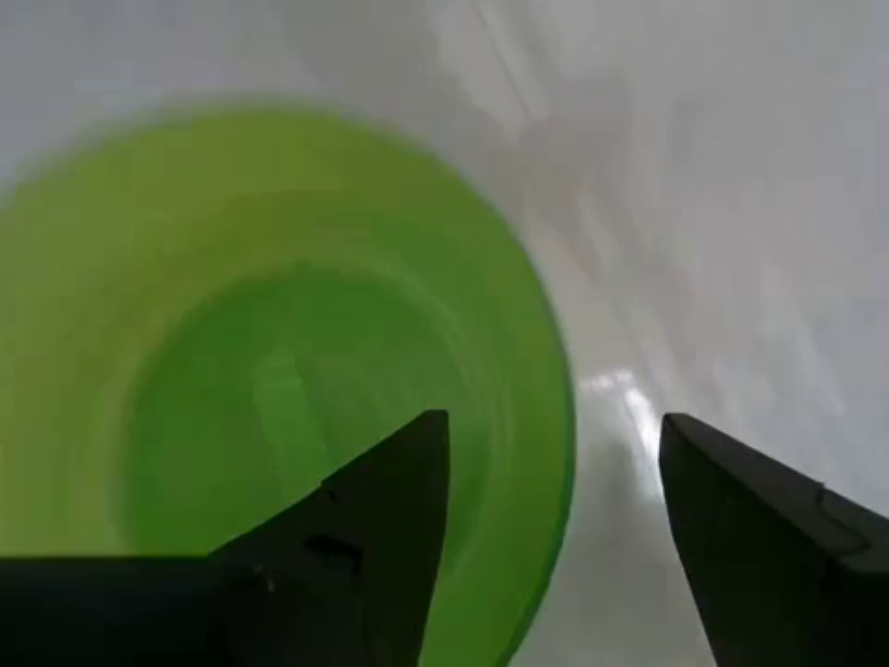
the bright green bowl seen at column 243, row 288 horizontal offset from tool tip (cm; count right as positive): -7.6
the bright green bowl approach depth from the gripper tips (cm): 5.8
